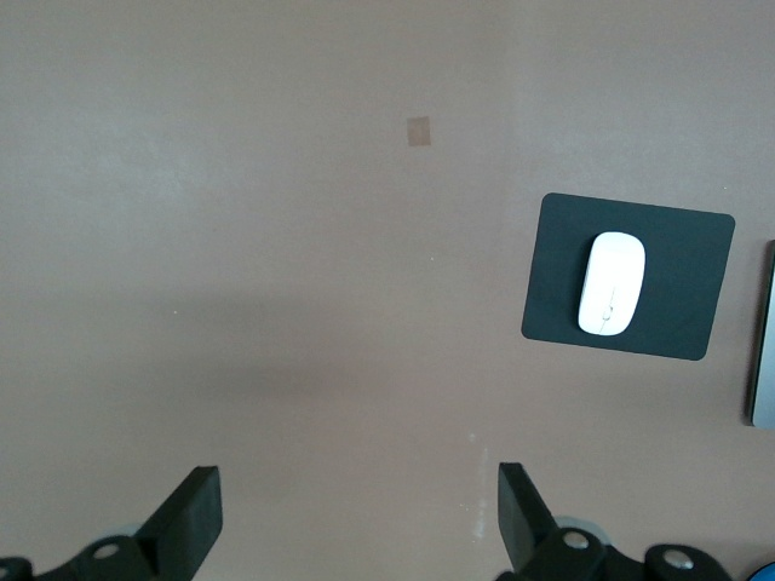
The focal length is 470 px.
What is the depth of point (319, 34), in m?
0.495
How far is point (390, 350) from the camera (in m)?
0.540
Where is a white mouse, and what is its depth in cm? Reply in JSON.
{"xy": [618, 257], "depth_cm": 49.0}
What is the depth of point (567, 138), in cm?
49.5
